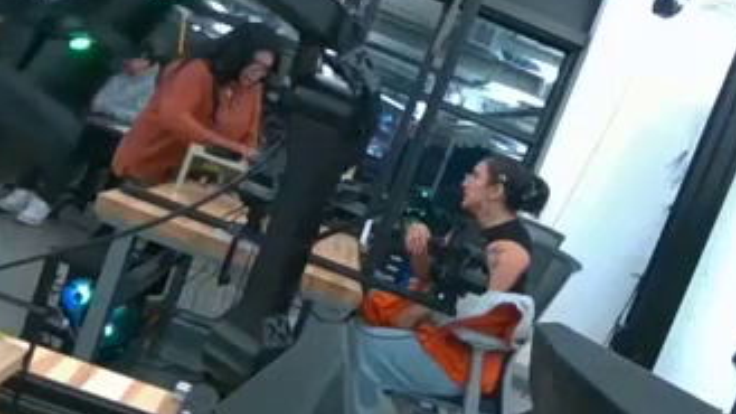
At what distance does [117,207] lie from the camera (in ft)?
6.35

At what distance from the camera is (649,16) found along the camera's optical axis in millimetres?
4090

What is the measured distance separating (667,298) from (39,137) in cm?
58.5

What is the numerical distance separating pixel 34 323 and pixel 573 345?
2.65 metres

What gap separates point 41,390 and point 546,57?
160.80 inches

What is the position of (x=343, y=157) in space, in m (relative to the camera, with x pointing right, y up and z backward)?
(-0.022, 0.045, -0.680)

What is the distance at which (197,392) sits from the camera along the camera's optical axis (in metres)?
0.76

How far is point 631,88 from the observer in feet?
13.30

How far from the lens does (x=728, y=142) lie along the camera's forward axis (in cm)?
69.5

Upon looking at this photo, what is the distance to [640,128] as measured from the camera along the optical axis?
13.002 feet

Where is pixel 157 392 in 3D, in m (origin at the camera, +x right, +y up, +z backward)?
(-0.249, -0.221, -0.856)

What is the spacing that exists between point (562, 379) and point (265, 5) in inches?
21.68

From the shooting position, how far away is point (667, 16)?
4.02 metres

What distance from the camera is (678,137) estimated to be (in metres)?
3.89

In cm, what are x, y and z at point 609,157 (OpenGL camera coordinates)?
(134.6, 27.1, -402.4)

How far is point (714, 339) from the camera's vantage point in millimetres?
3508
